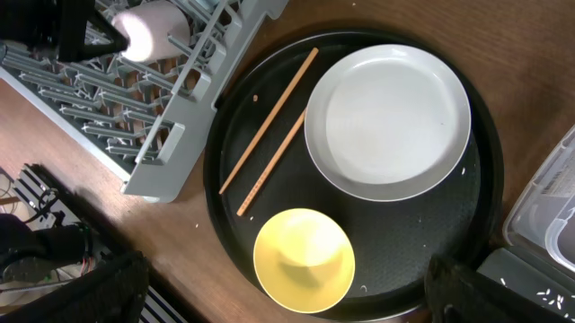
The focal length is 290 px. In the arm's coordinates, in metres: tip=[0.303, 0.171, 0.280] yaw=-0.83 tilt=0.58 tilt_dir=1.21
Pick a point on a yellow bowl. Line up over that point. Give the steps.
Yellow bowl: pixel (304, 259)
Spot straight below the gripper: (350, 206)
Error right in the image ~ -0.060 m
Error up in the image ~ -0.071 m
Image right, in the arm's axes = (cos(yaw), sin(yaw)) = (cos(-0.83), sin(-0.83)) = (0.675, -0.738)
Image up, in the arm's axes = (-sin(yaw), cos(yaw)) = (0.738, 0.675)
Move = error right * image right + error up * image up = -0.060 * (0.675, -0.738) + (-0.071) * (0.738, 0.675) = (-0.093, -0.004) m
New position = tip + move = (0.303, 0.171) + (-0.093, -0.004) = (0.210, 0.167) m
Length of the move = sqrt((-0.093)**2 + (-0.004)**2) = 0.093 m
Lined up already (within 0.02 m)? 0.093 >= 0.02, so no
